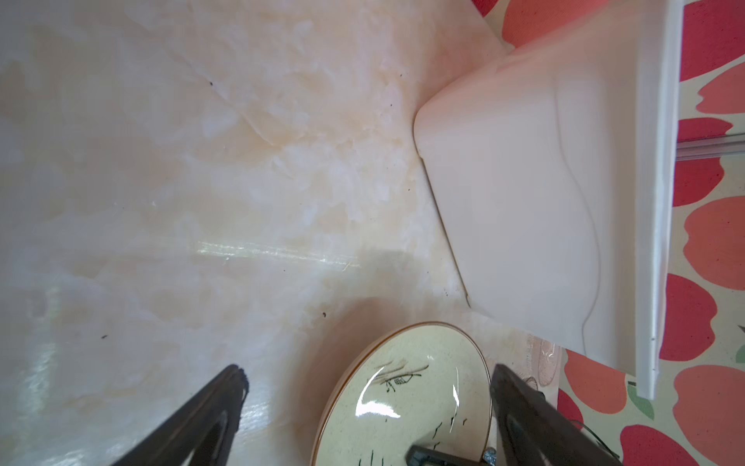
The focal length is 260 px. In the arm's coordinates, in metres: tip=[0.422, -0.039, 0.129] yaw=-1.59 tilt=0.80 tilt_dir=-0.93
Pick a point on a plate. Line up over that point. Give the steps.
Plate: at (407, 399)
Where the gripper would land: (260, 304)
Error right in the image ≈ 0.119 m
Error up in the image ≈ -0.097 m
Image right, in the arm's axes = (cos(yaw), sin(yaw)) = (cos(-1.59), sin(-1.59)) = (-0.019, -1.000)
Image up, in the arm's axes = (-sin(yaw), cos(yaw)) = (1.000, -0.019)
Move = error right × image right + error up × image up = 0.119 × (-0.019, -1.000) + (-0.097) × (1.000, -0.019) = (-0.099, -0.117) m
Target = tip + move = (0.422, -0.039) + (-0.099, -0.117) = (0.323, -0.156) m
Distance to move = √((-0.099)² + (-0.117)²) = 0.153 m
Already lined up (within 0.02 m)? 0.153 ≥ 0.02, so no
